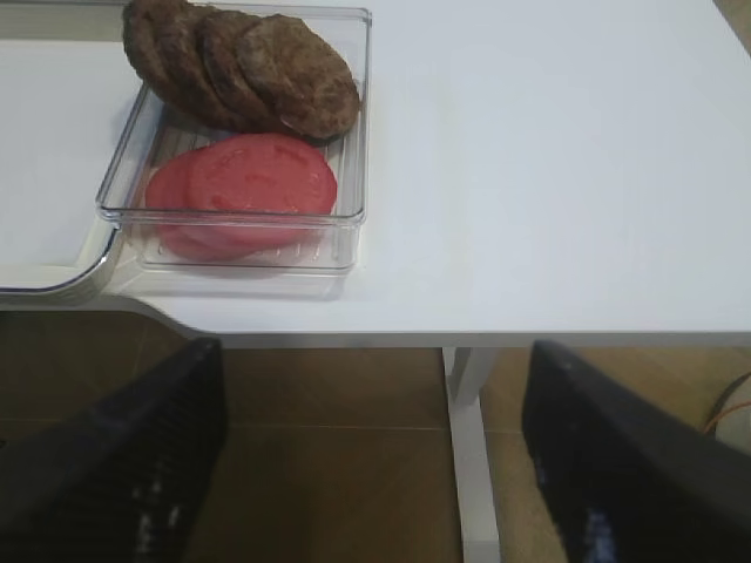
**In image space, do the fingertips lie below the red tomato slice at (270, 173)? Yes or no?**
Yes

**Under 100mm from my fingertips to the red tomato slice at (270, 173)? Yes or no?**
No

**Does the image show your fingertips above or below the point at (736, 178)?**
Below

